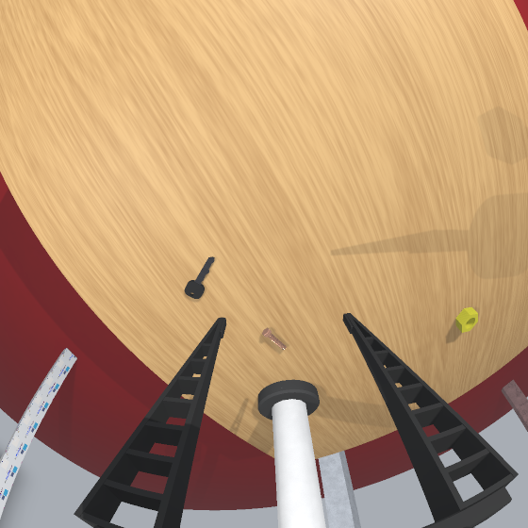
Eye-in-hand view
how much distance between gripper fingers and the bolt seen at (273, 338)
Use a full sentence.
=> Measured at the fingertips, my distance to the bolt seen at (273, 338) is 15.2 centimeters.
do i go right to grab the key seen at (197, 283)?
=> No
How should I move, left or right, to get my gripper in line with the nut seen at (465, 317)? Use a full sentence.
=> The side of the gripper that the nut seen at (465, 317) is on is the right.
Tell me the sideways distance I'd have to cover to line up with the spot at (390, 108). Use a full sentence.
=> The lateral move that lines the hand up with the spot at (390, 108) is 10.1 centimeters to the right.
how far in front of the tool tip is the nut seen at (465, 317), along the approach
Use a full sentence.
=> In the gripper's forward direction, the gap from the tips to the nut seen at (465, 317) measures 12.2 centimeters.
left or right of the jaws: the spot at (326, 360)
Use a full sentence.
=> Measured against the claw, the spot at (326, 360) lies right.
